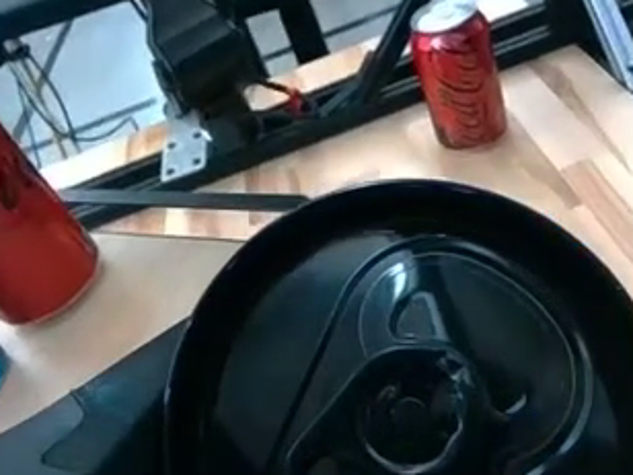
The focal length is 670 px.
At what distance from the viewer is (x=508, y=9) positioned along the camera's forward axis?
2.469 ft

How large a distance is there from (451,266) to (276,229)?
2.1 centimetres

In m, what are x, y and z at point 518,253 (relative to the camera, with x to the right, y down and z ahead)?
(0.024, 0.002, 0.078)

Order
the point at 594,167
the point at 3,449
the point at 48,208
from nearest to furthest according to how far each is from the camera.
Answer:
the point at 3,449 → the point at 48,208 → the point at 594,167

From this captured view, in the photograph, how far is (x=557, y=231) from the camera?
75 mm

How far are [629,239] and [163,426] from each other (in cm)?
44.8

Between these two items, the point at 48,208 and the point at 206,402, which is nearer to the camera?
the point at 206,402

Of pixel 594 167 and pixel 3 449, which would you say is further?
pixel 594 167

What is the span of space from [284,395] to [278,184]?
57.9 cm

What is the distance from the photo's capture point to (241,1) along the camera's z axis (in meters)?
0.895

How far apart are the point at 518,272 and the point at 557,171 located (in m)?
0.489

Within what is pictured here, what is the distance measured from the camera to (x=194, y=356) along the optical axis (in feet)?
0.259

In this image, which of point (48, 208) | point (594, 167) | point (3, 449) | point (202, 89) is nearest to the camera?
point (3, 449)

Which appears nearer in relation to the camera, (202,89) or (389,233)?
(389,233)

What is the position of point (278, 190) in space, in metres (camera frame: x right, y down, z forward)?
(-0.036, -0.046, 0.644)

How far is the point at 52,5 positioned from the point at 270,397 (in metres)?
1.030

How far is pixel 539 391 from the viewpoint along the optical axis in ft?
0.238

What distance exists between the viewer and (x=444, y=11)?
0.535 meters

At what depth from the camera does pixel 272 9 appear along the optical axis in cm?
92.0

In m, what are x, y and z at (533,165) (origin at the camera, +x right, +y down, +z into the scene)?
(0.180, -0.060, 0.546)

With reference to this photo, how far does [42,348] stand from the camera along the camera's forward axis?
0.354 meters

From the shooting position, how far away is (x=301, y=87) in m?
0.763

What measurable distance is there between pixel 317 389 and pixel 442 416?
14 millimetres
